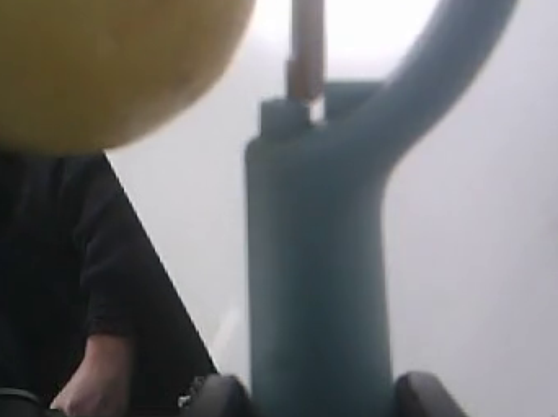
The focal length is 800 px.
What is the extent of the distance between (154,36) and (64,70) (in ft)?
0.036

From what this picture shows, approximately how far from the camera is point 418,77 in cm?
10.2

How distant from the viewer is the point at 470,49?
0.102m

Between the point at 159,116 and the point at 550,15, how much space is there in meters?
0.267

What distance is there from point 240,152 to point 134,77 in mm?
451

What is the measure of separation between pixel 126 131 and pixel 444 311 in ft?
0.880

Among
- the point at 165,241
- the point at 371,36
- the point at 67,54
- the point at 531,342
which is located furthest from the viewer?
the point at 165,241

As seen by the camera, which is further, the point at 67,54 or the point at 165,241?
the point at 165,241

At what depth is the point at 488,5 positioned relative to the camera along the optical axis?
0.102m

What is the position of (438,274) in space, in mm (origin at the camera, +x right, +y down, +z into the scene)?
(72, 30, 360)

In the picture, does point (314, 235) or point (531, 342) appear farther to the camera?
point (531, 342)

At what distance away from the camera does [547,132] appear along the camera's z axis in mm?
321

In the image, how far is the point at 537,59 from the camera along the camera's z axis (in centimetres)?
33.3

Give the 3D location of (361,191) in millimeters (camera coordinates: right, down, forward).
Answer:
(10, -2, 101)

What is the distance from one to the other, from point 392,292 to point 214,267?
0.192 metres

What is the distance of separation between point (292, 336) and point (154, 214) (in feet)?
1.865

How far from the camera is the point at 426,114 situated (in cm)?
10.2

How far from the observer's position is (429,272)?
0.364 meters

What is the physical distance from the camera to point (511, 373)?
0.314 metres

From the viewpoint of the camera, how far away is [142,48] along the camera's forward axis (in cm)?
9.6

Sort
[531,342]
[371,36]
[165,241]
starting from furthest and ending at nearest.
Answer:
[165,241] > [371,36] > [531,342]

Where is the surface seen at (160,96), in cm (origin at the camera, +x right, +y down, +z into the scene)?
(-1.5, -1.4, 10.2)

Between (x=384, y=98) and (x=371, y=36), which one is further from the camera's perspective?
(x=371, y=36)
